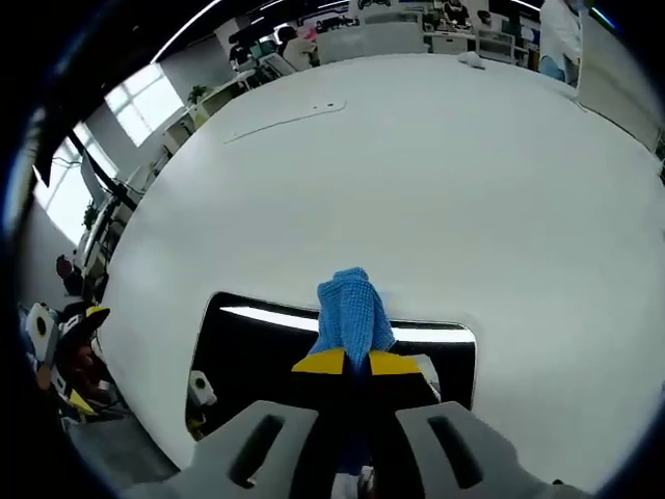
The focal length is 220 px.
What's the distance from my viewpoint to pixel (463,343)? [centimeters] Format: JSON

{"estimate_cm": 11.5}

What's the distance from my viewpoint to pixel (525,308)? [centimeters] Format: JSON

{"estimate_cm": 11.5}

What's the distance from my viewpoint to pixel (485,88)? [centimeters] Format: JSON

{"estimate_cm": 30.7}

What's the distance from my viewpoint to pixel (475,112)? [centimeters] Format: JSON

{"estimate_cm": 25.5}

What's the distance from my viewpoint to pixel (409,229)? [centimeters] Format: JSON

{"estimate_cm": 17.5}

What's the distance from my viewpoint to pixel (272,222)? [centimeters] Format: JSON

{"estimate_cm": 22.2}

